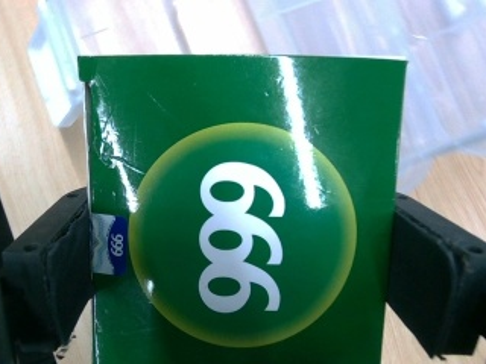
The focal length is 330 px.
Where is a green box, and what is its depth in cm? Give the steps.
Location: (243, 143)
Edges: (91, 210), (392, 210)
Size in pixels = 392 - 91 = 301 px
Real size ≈ 7.3 cm
Distance = focal length · real size / size in pixels = 330 · 7.3 / 301 = 8.0 cm
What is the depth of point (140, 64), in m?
0.076
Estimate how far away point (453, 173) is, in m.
0.299
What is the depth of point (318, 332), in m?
0.082
